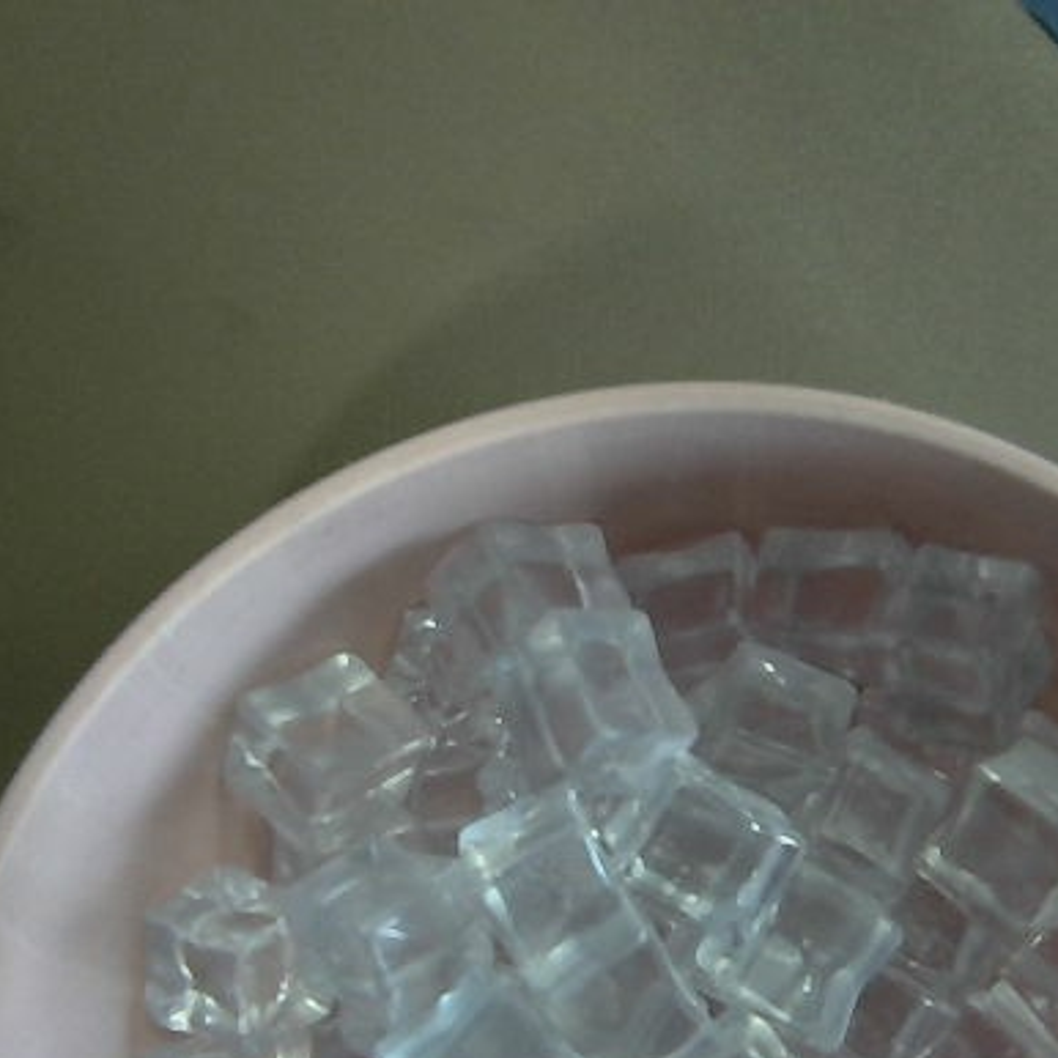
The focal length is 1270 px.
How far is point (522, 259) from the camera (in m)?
0.247
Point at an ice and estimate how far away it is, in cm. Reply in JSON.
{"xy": [327, 741], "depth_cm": 20.5}
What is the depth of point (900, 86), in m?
0.251
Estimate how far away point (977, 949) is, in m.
0.207
